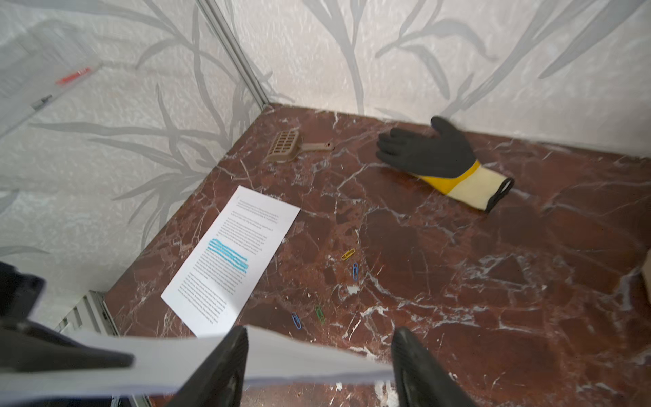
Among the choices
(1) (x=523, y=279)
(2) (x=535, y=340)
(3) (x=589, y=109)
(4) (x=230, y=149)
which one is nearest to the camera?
(2) (x=535, y=340)

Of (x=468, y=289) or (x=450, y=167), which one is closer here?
(x=468, y=289)

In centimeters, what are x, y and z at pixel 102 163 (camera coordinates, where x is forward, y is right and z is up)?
(55.6, -52.5, 9.5)

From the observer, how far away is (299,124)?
666 millimetres

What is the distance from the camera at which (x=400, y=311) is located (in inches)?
13.44

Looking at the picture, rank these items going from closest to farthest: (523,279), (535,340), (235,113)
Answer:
1. (535,340)
2. (523,279)
3. (235,113)

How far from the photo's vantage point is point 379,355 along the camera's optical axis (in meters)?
0.32

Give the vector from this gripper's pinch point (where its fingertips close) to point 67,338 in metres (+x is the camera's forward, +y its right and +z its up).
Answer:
(0.046, -0.156, -0.026)

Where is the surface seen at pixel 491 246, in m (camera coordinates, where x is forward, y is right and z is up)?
(0.345, 0.262, -0.057)

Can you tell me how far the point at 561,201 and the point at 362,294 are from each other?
0.33 metres

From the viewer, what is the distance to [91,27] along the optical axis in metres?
0.48

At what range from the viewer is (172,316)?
0.48 metres

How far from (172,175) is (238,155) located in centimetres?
20.3

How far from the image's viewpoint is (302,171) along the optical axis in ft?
1.85

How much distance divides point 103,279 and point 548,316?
943 mm

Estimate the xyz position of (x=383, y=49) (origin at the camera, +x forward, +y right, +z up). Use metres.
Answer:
(0.463, 0.133, 0.295)

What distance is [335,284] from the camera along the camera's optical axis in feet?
1.30

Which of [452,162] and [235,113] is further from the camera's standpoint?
[235,113]

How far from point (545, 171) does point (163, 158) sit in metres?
0.86

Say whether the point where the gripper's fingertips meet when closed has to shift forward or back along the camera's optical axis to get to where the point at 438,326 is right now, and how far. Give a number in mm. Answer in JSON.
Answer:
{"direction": "forward", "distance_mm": 222}

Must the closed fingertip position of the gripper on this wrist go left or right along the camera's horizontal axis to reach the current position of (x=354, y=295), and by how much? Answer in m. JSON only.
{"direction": "right", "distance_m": 0.059}

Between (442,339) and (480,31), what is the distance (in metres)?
0.44

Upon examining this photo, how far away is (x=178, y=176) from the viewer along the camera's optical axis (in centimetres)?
69.7

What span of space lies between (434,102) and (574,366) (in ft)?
1.44

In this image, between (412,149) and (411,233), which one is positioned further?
(412,149)

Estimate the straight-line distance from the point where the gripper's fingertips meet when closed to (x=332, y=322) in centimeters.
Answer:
29.8

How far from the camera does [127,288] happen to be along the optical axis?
564 mm
